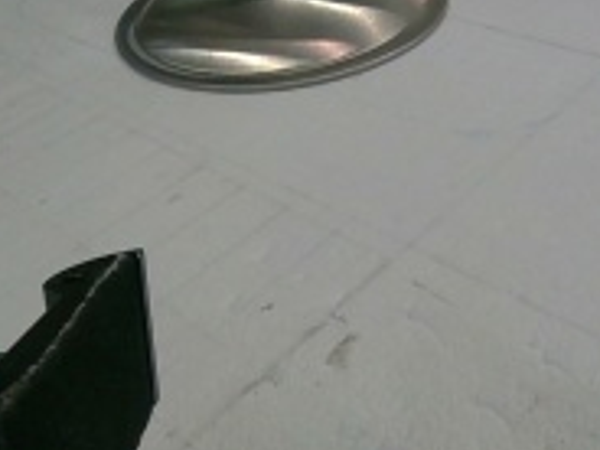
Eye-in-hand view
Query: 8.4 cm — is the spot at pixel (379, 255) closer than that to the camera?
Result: no
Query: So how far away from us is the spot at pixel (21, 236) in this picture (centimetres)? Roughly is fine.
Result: Somewhere near 22 cm.
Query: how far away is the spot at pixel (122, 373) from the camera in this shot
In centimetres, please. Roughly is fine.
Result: It's 9 cm away.
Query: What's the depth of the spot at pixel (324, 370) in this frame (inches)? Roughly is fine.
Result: About 6 in.
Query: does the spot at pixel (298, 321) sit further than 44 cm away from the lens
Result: no
